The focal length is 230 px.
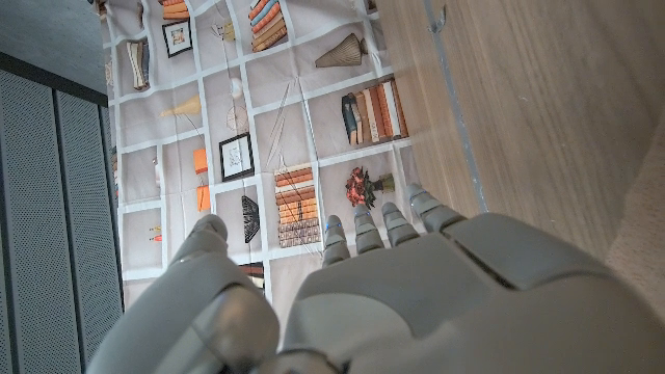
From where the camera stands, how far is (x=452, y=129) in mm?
293

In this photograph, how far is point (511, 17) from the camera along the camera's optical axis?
15.9cm

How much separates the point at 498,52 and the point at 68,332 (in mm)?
1665

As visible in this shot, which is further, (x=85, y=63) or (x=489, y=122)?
(x=85, y=63)

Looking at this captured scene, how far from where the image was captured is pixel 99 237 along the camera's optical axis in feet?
3.920

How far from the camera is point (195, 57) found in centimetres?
69.8

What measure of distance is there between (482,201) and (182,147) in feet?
2.415

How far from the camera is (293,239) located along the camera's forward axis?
574 mm

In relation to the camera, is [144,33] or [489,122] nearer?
[489,122]

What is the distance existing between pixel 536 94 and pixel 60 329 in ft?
5.450

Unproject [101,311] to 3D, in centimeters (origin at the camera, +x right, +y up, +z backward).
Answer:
(-110.4, -53.1, -113.0)

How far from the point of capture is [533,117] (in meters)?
0.160

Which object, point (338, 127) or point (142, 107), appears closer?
point (338, 127)

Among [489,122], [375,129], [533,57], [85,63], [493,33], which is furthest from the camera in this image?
[85,63]

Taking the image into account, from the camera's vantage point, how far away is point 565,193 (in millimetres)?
148

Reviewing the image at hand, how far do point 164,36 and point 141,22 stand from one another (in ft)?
0.383

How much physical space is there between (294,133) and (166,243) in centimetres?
45.6

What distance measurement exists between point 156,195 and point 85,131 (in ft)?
3.502

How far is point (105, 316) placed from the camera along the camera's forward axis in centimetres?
113.8

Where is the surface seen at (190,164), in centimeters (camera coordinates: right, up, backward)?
(-39.0, 7.4, -65.9)

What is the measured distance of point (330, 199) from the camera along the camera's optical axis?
567 mm

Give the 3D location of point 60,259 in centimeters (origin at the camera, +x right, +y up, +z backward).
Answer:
(-120.8, -27.6, -104.9)

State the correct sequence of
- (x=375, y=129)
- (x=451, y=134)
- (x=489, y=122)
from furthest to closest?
(x=375, y=129) → (x=451, y=134) → (x=489, y=122)
